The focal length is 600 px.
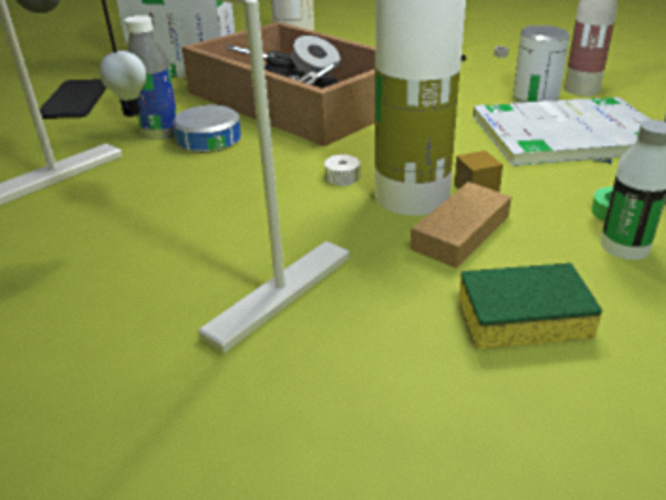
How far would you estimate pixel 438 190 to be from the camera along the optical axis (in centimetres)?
65.1

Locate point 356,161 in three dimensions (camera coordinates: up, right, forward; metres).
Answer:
(0.108, 0.031, 0.728)

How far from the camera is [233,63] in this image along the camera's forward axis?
0.871 m

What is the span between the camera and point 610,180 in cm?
71.0

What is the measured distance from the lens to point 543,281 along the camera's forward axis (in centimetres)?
50.8

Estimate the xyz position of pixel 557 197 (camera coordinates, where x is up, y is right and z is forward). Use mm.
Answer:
(61, 265, 682)

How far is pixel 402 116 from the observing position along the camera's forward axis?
1.966 feet

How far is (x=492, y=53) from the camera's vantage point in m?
1.131

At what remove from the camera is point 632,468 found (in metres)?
0.393

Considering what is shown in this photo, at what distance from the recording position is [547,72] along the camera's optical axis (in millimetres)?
871

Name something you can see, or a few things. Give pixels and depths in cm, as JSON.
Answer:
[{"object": "bottle", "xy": [156, 84], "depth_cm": 79.8}, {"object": "can", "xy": [207, 129], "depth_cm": 78.5}, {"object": "phone", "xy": [72, 99], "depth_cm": 94.9}]

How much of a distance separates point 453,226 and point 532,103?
0.391 metres
